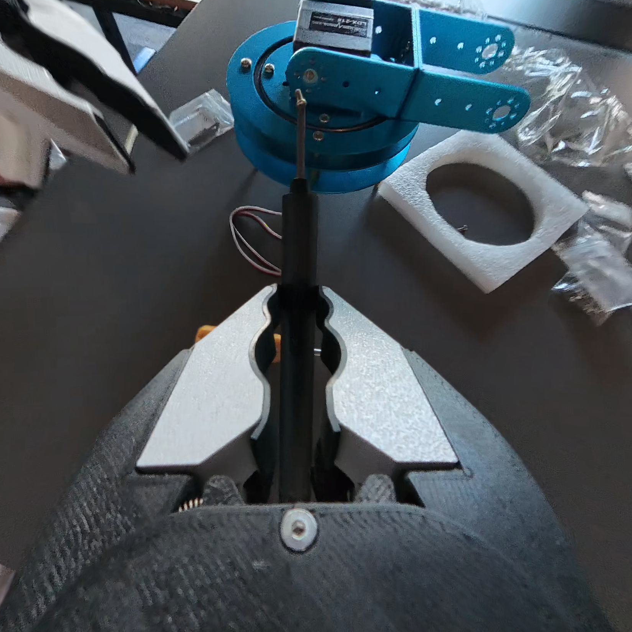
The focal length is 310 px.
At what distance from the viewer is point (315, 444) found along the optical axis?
0.183 meters

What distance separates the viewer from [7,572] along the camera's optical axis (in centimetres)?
16.1

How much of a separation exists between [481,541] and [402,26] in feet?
0.796

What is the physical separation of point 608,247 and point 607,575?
21.0 centimetres

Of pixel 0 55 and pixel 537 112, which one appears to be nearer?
pixel 0 55

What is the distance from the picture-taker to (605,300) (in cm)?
22.2

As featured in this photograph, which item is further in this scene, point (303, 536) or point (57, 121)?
point (57, 121)

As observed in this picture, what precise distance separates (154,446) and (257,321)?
0.165ft

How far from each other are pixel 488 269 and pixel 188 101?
28.9 cm

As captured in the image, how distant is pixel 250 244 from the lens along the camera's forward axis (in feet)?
0.744

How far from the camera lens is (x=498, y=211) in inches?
10.16

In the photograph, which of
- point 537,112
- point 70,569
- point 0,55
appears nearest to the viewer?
point 70,569

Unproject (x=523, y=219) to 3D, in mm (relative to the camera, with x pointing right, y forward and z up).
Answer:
(167, 257, 78)

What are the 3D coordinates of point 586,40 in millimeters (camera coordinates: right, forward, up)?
(305, 361, 311)

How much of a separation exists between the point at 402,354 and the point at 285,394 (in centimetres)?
6.7

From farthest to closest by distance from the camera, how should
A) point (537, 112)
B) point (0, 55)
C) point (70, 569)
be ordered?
point (537, 112), point (0, 55), point (70, 569)

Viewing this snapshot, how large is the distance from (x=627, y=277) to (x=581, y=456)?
13.2 cm

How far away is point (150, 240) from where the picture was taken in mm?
220

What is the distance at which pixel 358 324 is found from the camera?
0.106 meters

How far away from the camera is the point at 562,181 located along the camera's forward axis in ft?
0.905

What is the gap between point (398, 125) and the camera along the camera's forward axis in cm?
17.6

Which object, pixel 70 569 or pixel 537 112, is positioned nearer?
pixel 70 569

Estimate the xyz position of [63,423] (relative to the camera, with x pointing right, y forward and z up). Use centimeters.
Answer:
(-14.6, 17.3, -6.2)
